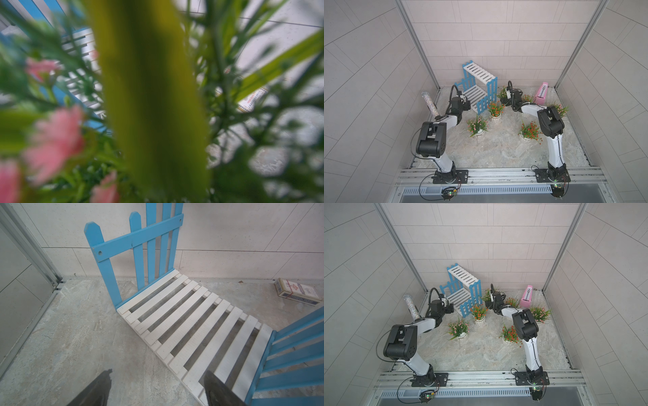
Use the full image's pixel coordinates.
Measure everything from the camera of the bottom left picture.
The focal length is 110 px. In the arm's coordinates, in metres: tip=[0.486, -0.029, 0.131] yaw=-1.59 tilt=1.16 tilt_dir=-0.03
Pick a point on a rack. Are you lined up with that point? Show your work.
Rack: pixel (189, 321)
Going straight down, the gripper lands at: (156, 390)
Error right in the picture ≈ 0.072 m
Error up in the picture ≈ 0.116 m
Picture right, in the arm's axes = (cos(yaw), sin(yaw)) = (cos(-1.59), sin(-1.59)) = (-0.019, -1.000)
Picture up, in the arm's axes = (-sin(yaw), cos(yaw)) = (1.000, -0.019)
Move = error right × picture right + error up × picture up = 0.072 × (-0.019, -1.000) + 0.116 × (1.000, -0.019) = (0.115, -0.074) m
New position = tip + move = (0.486, -0.029) + (0.115, -0.074) = (0.601, -0.103) m
Distance to move = √(0.115² + (-0.074)²) = 0.137 m
Lined up (within 0.02 m)? 0.137 ≥ 0.02, so no
